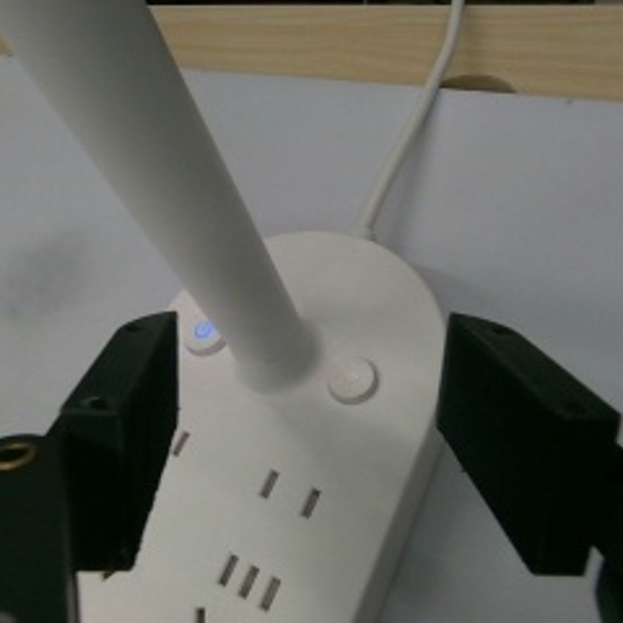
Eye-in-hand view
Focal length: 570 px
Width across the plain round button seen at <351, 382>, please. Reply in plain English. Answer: 14 millimetres or so.
